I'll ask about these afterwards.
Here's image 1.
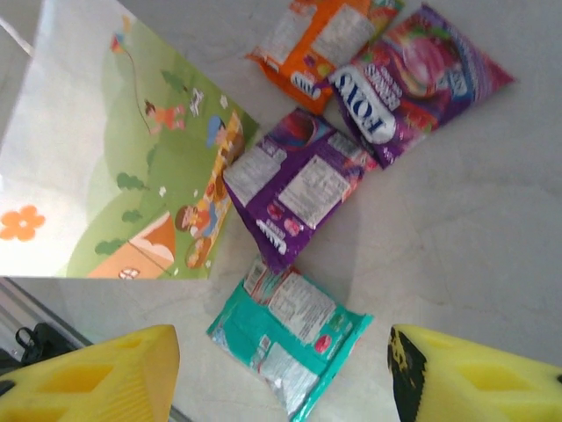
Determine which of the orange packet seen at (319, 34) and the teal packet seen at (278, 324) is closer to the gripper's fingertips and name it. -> The teal packet
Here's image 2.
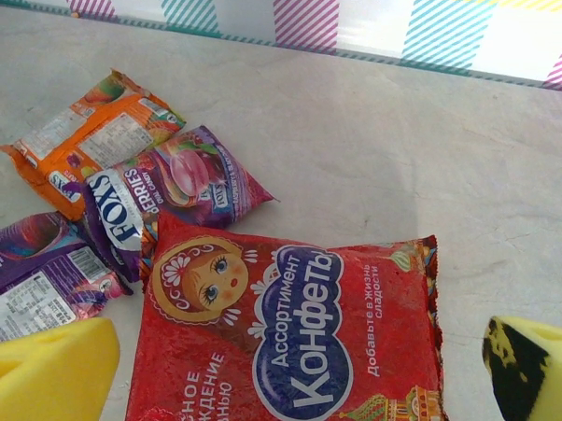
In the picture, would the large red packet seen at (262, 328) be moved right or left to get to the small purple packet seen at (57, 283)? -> Left
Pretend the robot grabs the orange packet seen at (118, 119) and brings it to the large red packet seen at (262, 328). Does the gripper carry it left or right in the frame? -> Right
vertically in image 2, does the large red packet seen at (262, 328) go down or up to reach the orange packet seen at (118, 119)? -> Up
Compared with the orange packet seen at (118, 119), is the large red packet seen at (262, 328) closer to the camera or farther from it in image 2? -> Closer
